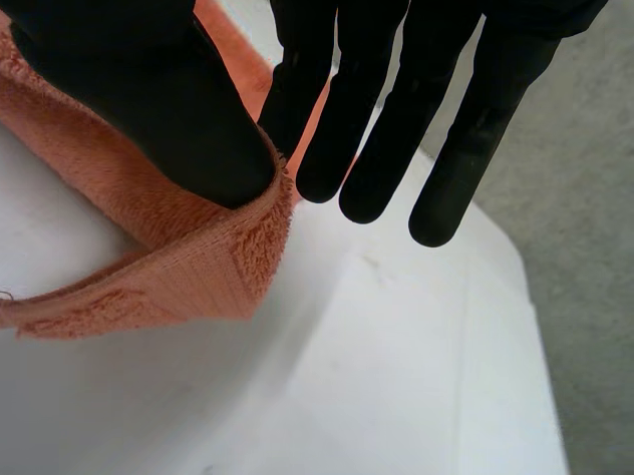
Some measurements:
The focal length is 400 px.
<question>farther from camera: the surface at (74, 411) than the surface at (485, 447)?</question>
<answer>No.</answer>
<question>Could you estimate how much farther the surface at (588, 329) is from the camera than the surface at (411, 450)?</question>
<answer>18.3 inches.</answer>
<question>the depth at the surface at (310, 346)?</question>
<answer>9.3 inches.</answer>
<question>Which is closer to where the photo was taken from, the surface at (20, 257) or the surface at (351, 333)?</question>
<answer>The surface at (20, 257).</answer>
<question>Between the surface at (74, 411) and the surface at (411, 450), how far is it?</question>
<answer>7.2 inches.</answer>
